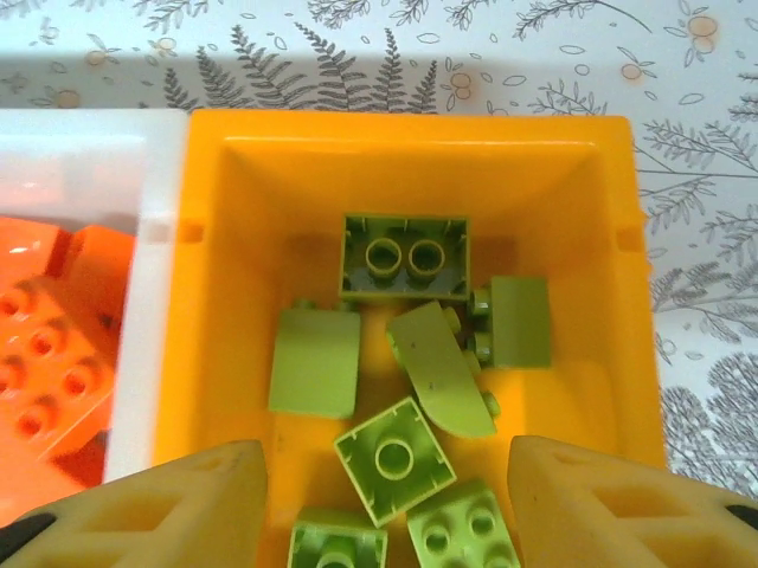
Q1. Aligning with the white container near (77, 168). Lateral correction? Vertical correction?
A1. Left 9.2 centimetres, up 4.5 centimetres.

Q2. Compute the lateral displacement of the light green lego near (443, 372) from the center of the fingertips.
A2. Right 1.9 centimetres.

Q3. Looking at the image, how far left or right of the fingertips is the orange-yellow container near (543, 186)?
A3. Right 5.0 centimetres.

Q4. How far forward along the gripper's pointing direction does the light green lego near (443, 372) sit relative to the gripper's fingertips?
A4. 5.6 centimetres.

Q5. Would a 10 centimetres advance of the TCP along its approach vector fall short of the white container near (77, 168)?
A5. Nope.

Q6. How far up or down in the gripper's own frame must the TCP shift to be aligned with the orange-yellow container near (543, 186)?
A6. Up 3.8 centimetres.

